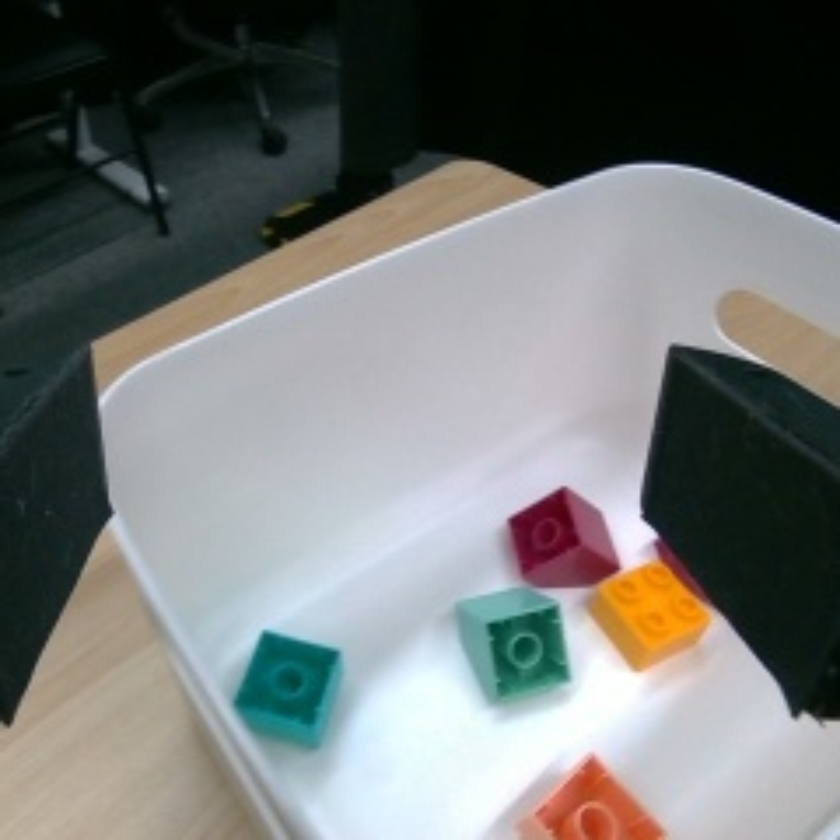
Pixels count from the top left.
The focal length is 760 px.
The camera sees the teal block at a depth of 27.8 cm.
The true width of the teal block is 3.3 cm.
